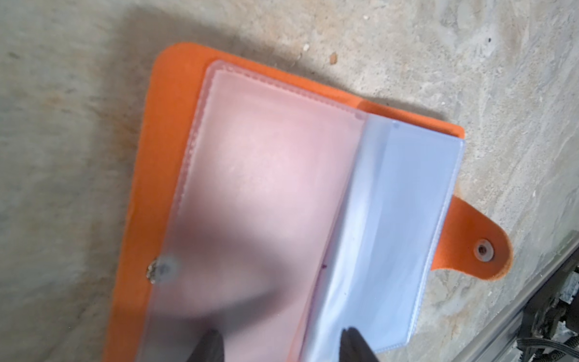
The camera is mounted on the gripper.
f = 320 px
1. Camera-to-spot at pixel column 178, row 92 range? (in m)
0.069 metres
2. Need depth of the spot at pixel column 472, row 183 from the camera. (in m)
0.197 metres
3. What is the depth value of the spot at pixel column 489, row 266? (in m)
0.160 metres
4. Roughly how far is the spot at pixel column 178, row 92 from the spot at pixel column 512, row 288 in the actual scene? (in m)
0.344 metres
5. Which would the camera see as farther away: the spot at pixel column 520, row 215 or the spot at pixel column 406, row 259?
the spot at pixel column 520, row 215
